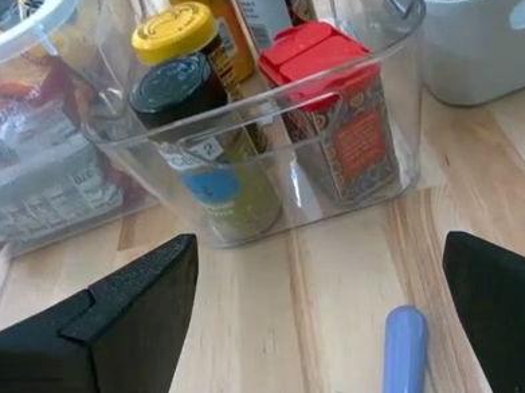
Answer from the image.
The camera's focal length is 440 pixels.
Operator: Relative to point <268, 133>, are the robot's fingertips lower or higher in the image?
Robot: lower
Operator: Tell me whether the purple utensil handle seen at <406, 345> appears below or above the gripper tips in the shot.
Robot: below
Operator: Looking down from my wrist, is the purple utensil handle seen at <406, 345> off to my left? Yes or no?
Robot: no
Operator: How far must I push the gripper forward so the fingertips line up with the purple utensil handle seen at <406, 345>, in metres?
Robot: 0.056 m
